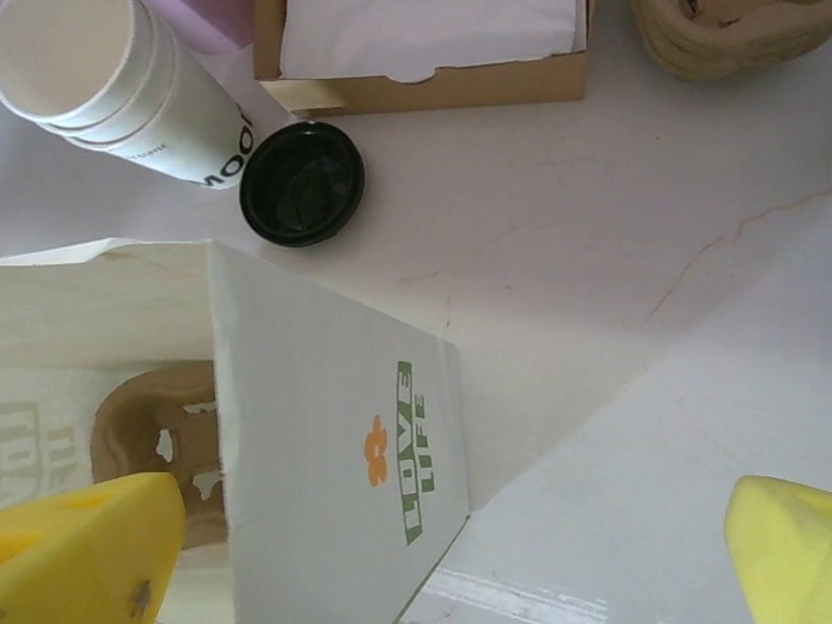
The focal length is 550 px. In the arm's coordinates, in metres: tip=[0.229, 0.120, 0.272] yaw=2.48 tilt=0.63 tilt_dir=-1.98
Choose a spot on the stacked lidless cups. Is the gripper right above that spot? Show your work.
Stacked lidless cups: at (113, 66)
Where the gripper would land: (527, 414)
Offset right in the picture: about -0.194 m
Offset up in the picture: about 0.175 m
Picture right, in the arm's axes = (cos(yaw), sin(yaw)) = (cos(2.48), sin(2.48)) = (-0.789, 0.614)
Picture up, in the arm's axes = (-sin(yaw), cos(yaw)) = (-0.614, -0.789)
Move = offset right * picture right + offset up * picture up = -0.194 * (-0.789, 0.614) + 0.175 * (-0.614, -0.789) = (0.046, -0.257) m
Target = tip + move = (0.229, 0.120) + (0.046, -0.257) = (0.275, -0.137) m
Distance to move = sqrt(0.046^2 + (-0.257)^2) = 0.261 m
Lined up (within 0.02 m)? 0.261 >= 0.02, so no
